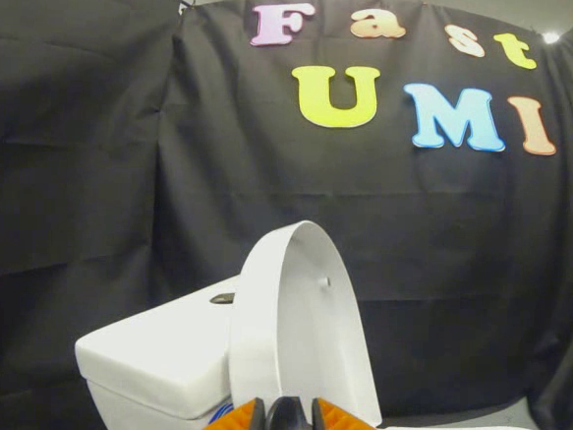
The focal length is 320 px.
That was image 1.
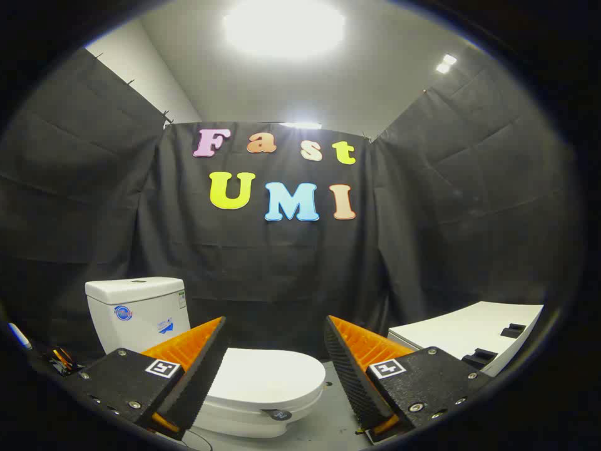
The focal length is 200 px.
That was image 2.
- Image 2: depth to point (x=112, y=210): 0.88m
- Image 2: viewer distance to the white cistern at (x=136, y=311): 0.36m
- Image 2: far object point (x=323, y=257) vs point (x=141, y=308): point (x=323, y=257)
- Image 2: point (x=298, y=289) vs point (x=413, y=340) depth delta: 0.86m
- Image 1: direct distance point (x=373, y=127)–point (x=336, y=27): 0.66m
